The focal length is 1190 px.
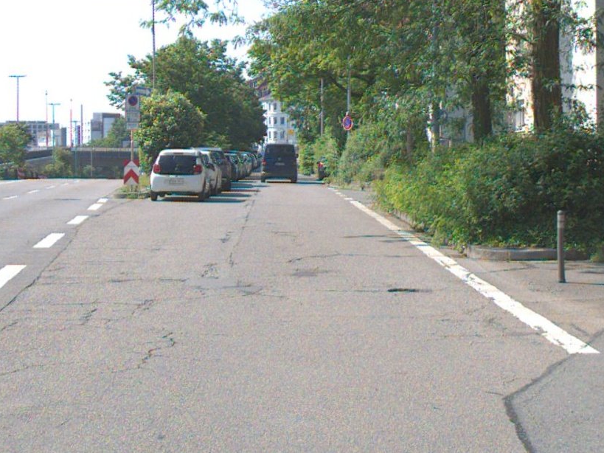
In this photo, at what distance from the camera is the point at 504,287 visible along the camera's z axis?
13240mm

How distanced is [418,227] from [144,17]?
6.50 meters

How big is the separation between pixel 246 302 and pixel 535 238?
22.2ft

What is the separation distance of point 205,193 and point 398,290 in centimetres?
2306

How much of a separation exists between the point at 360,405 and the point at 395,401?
8.5 inches

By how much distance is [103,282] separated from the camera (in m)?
13.5

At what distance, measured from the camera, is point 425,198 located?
19748 millimetres

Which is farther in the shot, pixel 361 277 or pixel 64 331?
pixel 361 277

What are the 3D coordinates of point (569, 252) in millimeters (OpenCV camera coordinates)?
(3779, 350, 16870)

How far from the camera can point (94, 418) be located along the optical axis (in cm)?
680

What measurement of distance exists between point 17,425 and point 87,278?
7.49 meters

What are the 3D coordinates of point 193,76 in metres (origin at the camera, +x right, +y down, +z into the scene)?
(-6.49, -8.53, 70.78)

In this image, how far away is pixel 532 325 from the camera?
34.2 ft

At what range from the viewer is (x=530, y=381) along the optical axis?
7887 millimetres

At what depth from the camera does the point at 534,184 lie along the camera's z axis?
17.6m

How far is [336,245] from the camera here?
1893 centimetres

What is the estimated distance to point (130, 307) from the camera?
1140cm

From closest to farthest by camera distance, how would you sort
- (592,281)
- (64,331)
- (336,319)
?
(64,331) → (336,319) → (592,281)

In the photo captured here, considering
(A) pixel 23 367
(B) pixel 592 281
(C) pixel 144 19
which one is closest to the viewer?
(A) pixel 23 367

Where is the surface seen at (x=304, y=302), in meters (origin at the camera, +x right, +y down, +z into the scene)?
(0.03, 0.71, 11.90)

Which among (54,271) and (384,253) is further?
(384,253)

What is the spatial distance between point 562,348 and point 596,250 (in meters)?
8.10
